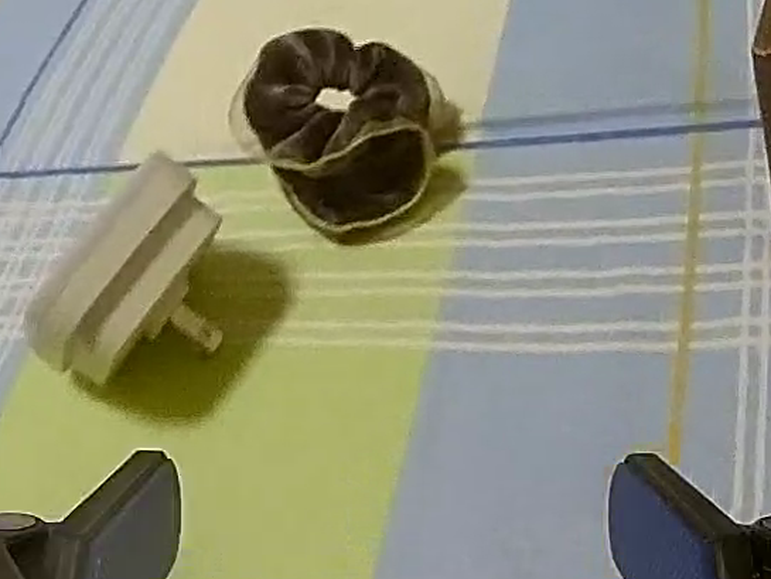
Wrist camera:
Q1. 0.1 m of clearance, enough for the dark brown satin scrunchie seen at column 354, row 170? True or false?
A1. True

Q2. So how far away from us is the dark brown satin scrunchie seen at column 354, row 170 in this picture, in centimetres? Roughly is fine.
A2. 32 cm

